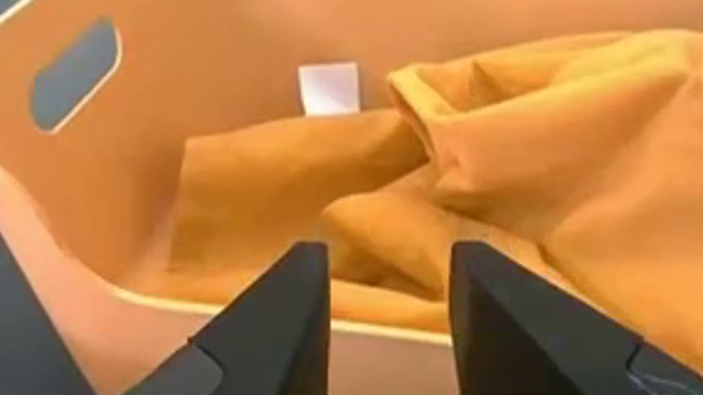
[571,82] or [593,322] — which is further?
[571,82]

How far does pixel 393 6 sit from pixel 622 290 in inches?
6.05

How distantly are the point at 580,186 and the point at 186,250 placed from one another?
15.3cm

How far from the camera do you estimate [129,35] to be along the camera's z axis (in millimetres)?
286

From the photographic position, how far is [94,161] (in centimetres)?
27.7

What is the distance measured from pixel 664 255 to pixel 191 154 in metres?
0.17

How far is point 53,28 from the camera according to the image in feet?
0.80

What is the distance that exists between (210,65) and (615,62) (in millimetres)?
164

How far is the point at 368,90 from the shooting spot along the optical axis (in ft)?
1.11

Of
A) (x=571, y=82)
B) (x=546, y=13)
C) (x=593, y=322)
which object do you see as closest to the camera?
(x=593, y=322)

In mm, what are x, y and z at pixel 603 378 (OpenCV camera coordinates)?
(21, 15, 70)

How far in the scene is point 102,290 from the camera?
0.18 meters

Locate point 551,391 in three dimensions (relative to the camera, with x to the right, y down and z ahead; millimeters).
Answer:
(18, 17, 74)

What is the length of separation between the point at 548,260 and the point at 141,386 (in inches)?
6.88

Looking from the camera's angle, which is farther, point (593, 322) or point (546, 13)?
point (546, 13)

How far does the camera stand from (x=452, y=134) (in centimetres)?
23.2

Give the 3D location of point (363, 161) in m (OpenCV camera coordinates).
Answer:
(0.004, -0.014, 0.301)

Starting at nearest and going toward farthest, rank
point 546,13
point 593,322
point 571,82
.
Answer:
point 593,322, point 571,82, point 546,13

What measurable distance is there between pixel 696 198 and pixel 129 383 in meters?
0.16

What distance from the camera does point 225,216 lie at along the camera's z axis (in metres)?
0.31

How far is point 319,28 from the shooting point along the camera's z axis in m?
0.33

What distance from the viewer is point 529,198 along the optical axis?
0.23 metres
